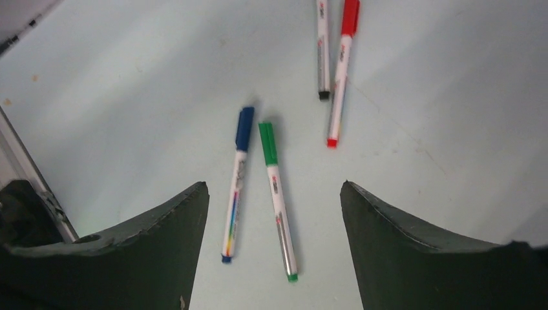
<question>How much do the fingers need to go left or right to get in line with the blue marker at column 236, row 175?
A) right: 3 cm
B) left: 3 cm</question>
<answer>B)</answer>
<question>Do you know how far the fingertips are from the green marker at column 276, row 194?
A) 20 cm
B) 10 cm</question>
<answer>B)</answer>
